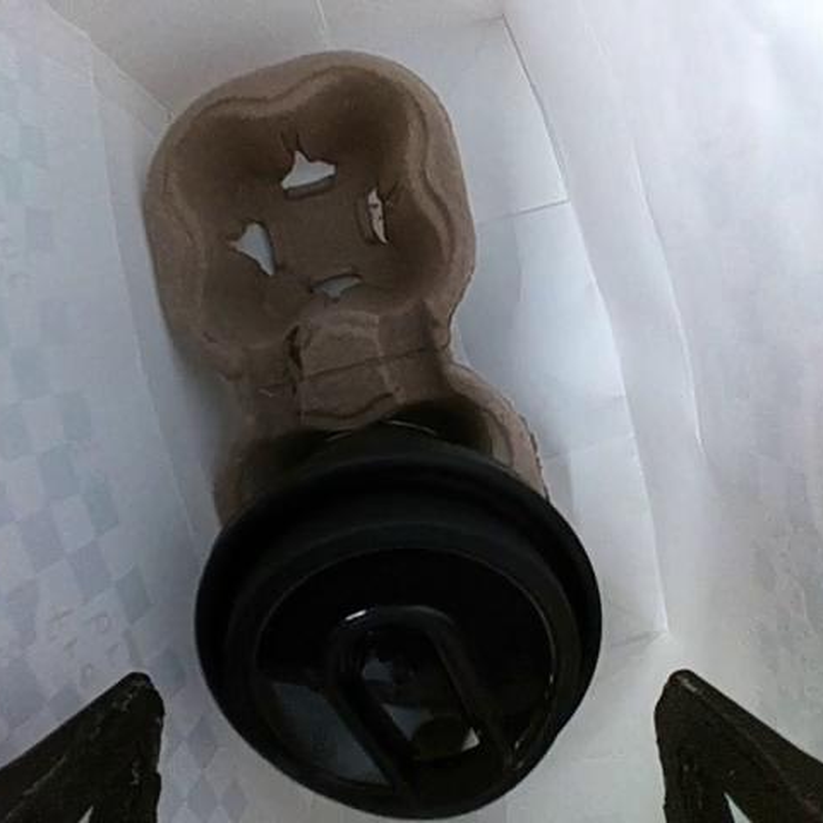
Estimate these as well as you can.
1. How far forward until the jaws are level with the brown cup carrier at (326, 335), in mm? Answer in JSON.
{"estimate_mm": 113}
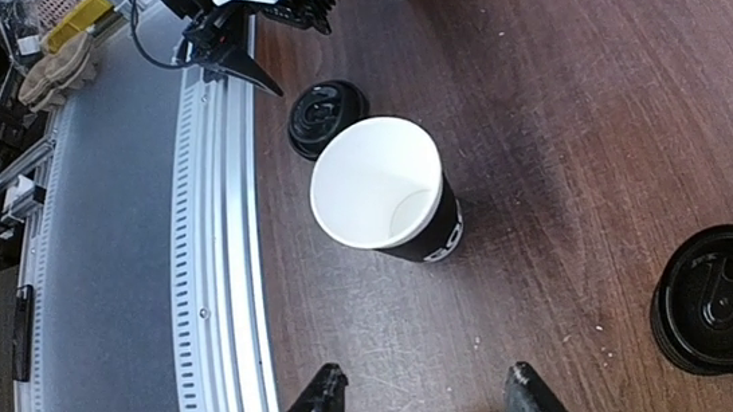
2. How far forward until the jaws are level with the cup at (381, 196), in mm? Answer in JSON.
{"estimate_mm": 213}
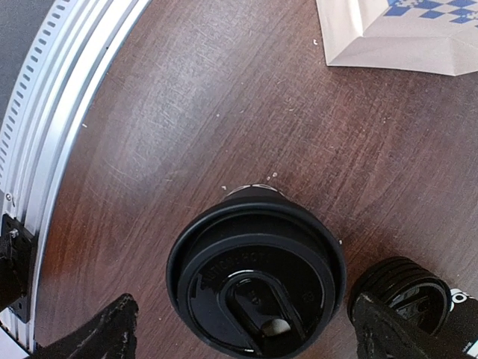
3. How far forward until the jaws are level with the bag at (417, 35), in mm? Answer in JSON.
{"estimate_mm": 76}
